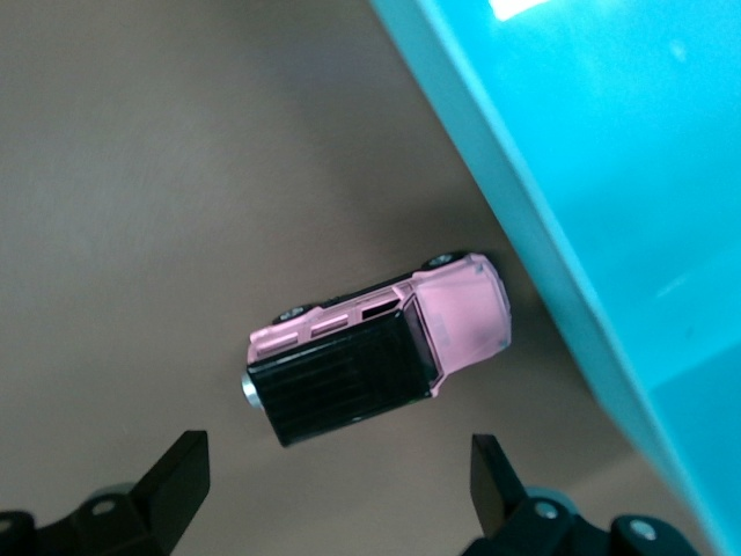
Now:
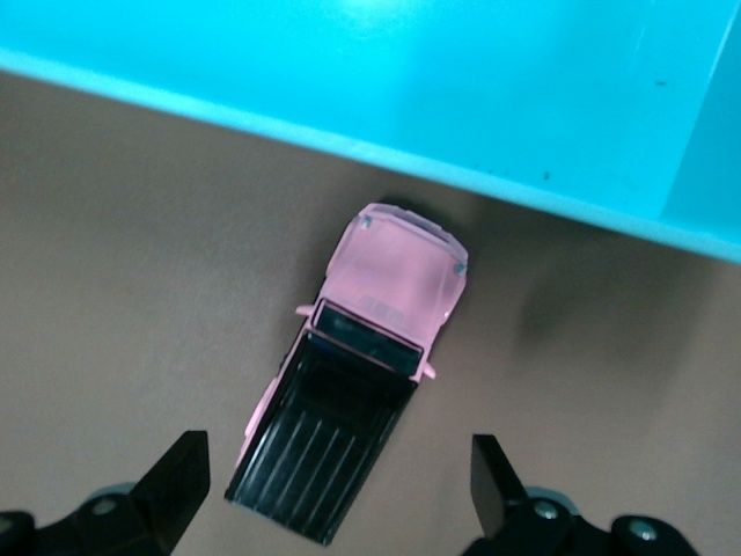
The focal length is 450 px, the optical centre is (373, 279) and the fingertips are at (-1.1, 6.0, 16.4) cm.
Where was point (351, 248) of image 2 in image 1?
[455, 278]
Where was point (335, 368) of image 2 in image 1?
[396, 348]
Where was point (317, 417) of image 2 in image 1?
[356, 367]
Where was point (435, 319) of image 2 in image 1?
[464, 362]
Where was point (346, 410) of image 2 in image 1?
[377, 378]
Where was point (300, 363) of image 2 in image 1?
[375, 326]
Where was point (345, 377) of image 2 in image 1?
[394, 356]
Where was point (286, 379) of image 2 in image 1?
[357, 327]
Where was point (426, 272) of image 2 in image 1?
[483, 330]
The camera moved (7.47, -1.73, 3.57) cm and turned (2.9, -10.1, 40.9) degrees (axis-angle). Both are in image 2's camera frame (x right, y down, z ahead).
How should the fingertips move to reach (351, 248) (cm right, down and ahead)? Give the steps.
Match in image 1: (455, 278)
Lens distortion: small
Corrected for the turn = (455, 278) rotated by (-2.9, 10.1, -40.9) degrees = (519, 216)
Disparity in x = 519 - 351 = 168 px
Pixels from centre = 519 - 373 = 146 px
Depth = (focal length * move right - pixels from centre * move ahead) / disparity = (450 * 7.47 - 146 * 3.57) / 168 = (3361.5 - 521.22) / 168 = 2840.28 / 168 = 16.9 cm
Right of the camera = (x - centre x) * depth / focal length = (351 - 373) * 16.9 / 450 = -0.8 cm
Down from the camera = (y - centre y) * depth / focal length = (248 - 279) * 16.9 / 450 = -1.2 cm
From the fingertips = (right, down, depth) - fingertips = (-0.8, -1.2, 16.9) - (-1.1, 6.0, 16.4) = (0.3, -7.2, 0.5) cm
Between the fingers? no
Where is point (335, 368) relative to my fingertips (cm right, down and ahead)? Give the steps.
Match in image 1: (396, 348)
Lens distortion: small
Corrected for the turn = (396, 348) rotated by (-2.9, 10.1, -40.9) degrees = (521, 311)
Disparity in x = 521 - 335 = 186 px
Pixels from centre = 521 - 373 = 148 px
Depth = (focal length * move right - pixels from centre * move ahead) / disparity = (450 * 7.47 - 148 * 3.57) / 186 = (3361.5 - 528.36) / 186 = 2833.14 / 186 = 15.2 cm
Right of the camera = (x - centre x) * depth / focal length = (335 - 373) * 15.2 / 450 = -1.3 cm
Down from the camera = (y - centre y) * depth / focal length = (368 - 279) * 15.2 / 450 = 3.0 cm
From the fingertips = (right, down, depth) - fingertips = (-1.3, 3.0, 15.2) - (-1.1, 6.0, 16.4) = (-0.2, -3.0, -1.2) cm
Between the fingers? no
